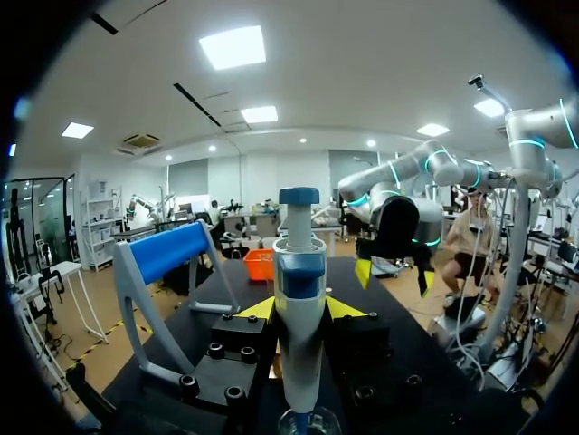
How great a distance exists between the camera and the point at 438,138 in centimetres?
361.4

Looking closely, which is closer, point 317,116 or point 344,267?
point 344,267

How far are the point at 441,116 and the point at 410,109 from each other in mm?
723

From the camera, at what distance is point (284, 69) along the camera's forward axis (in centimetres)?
169.3

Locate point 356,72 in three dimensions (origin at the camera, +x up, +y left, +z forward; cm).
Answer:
(188.3, -72.4, 171.9)

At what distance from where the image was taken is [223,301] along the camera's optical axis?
565 millimetres

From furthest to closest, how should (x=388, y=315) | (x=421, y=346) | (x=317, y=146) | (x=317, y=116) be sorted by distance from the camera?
(x=317, y=146), (x=317, y=116), (x=388, y=315), (x=421, y=346)

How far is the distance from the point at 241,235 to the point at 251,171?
109.15 inches

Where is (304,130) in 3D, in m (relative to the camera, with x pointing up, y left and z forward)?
(2.038, -0.139, 3.756)

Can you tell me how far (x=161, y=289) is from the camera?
2.031 m

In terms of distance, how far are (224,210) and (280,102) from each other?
9.804 feet

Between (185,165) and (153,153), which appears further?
(185,165)

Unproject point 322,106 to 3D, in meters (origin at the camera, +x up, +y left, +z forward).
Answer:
(2.034, -0.418, 2.792)

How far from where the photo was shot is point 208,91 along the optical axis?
189.6 centimetres

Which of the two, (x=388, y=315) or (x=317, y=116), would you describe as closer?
(x=388, y=315)

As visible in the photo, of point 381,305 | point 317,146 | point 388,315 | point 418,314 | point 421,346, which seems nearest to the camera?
point 421,346

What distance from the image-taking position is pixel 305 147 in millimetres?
5131

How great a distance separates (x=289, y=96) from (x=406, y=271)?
315.9cm

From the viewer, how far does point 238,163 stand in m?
5.365

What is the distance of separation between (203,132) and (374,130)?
3.845 metres

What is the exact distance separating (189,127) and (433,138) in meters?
5.689

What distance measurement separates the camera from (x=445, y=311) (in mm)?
885

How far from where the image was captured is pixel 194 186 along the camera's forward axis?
211.58 inches
